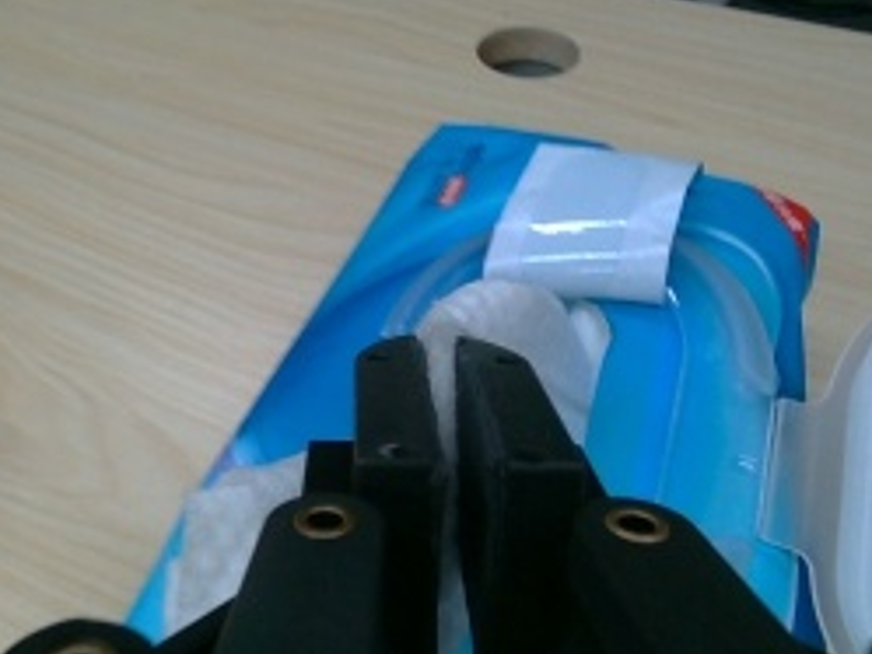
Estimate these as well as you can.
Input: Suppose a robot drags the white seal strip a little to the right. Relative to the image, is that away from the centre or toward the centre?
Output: away from the centre
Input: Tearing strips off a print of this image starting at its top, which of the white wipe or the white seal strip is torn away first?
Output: the white seal strip
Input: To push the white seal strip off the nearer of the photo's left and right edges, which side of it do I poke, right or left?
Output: left
